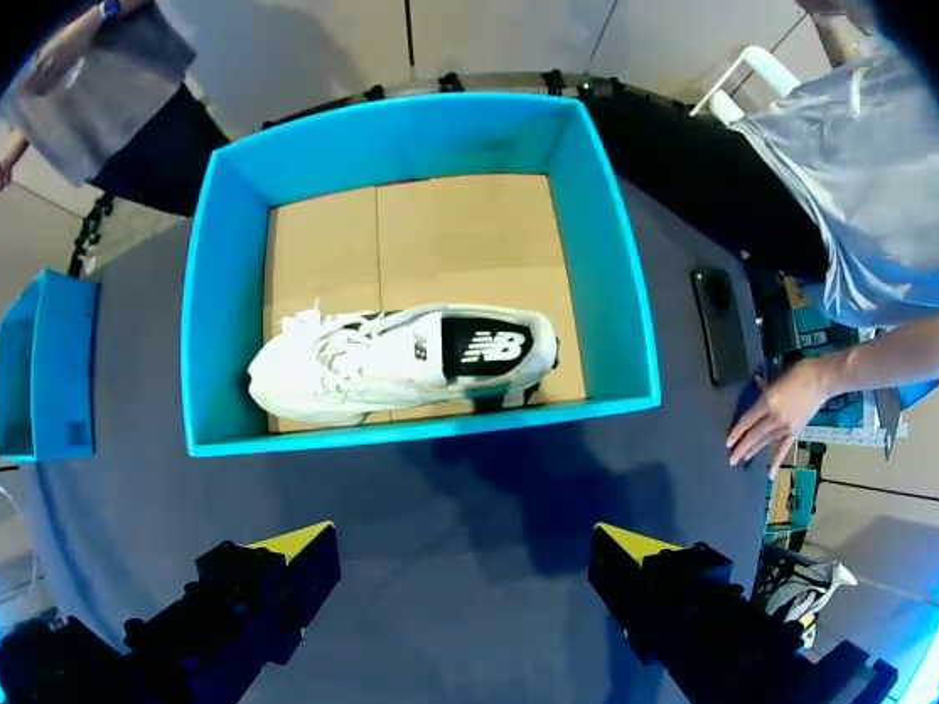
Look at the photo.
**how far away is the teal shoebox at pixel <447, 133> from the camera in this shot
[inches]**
11.3 inches

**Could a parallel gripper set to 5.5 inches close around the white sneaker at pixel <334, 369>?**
yes

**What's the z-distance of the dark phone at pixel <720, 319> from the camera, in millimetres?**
380 millimetres

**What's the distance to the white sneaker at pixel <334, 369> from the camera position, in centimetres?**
27.4 centimetres

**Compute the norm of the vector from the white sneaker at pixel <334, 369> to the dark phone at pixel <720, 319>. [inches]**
18.5 inches

